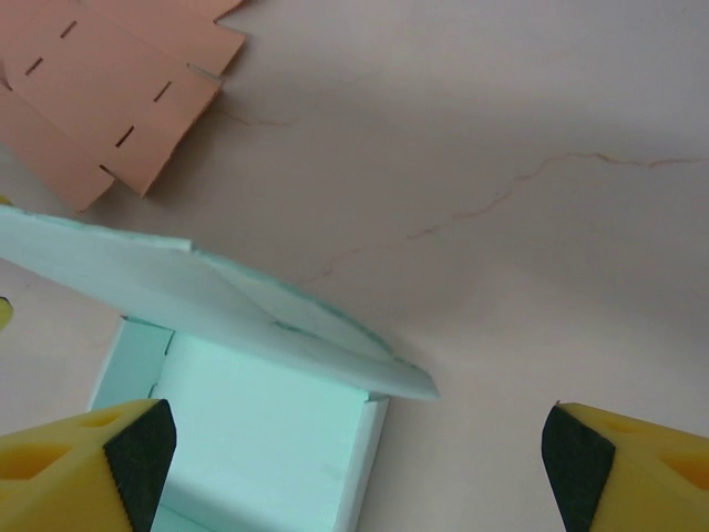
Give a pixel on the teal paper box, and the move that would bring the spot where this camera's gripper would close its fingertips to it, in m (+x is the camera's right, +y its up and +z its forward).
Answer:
[256, 438], offset (-0.056, -0.064, 0.152)

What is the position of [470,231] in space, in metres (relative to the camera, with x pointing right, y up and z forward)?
(0.065, 0.019, 0.239)

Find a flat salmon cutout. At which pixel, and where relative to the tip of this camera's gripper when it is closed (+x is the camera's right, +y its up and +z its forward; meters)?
(101, 83), offset (-0.211, 0.186, 0.266)

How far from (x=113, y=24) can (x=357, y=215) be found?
0.297m

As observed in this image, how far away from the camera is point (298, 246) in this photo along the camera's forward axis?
0.880ft

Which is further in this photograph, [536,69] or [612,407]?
[536,69]

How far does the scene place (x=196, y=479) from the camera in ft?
0.824

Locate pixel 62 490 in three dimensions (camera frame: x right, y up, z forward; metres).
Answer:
(-0.041, -0.032, 0.061)

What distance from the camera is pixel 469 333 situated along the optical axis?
0.226 m

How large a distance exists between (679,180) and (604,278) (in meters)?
0.062

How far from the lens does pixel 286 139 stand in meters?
0.290

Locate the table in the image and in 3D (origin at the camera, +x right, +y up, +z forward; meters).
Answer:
[499, 123], at (0.084, 0.082, 0.248)

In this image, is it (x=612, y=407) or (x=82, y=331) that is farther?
(x=82, y=331)

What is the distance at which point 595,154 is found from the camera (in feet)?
0.748

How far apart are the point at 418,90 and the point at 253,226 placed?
0.135m

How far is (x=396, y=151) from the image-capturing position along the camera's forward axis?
264mm

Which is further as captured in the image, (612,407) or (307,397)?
(307,397)

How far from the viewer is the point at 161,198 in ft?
1.020

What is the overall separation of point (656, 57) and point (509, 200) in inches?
4.27

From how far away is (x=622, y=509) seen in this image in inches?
2.70
